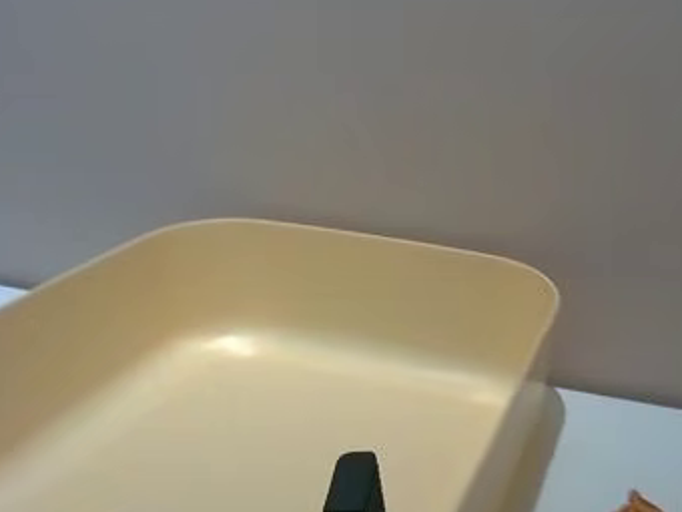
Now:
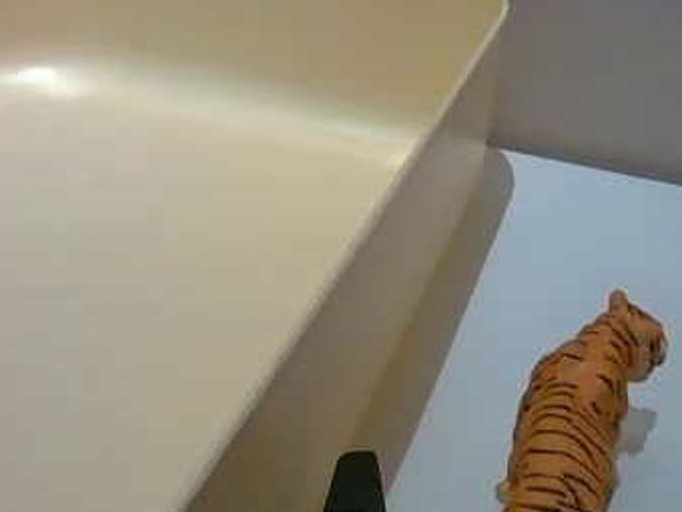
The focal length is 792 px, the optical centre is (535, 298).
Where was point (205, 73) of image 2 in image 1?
[344, 337]
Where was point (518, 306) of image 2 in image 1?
[571, 503]
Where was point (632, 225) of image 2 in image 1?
[653, 442]
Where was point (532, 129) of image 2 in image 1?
[577, 371]
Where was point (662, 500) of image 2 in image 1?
out of view
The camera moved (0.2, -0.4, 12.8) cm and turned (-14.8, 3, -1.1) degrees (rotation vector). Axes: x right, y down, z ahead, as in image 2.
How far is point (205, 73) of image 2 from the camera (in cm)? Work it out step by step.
Same point in image 1: (344, 337)
Lens distortion: small
With the camera's turn undone = (344, 337) rotated by (14.8, -3, 1.1) degrees = (296, 125)
Disparity in x = 296 - 205 = 91 px
Pixels from centre = 296 - 535 = -239 px
Depth = (focal length * move right - pixels from centre * move ahead) / disparity = (792 * 0.2 - (-239) * 12.8) / 91 = (158.4 - (-3059.2)) / 91 = 3217.6 / 91 = 35.4 cm
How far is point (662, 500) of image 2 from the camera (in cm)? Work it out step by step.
Same point in image 1: out of view, so can't triangulate
Depth ~ 24.1 cm
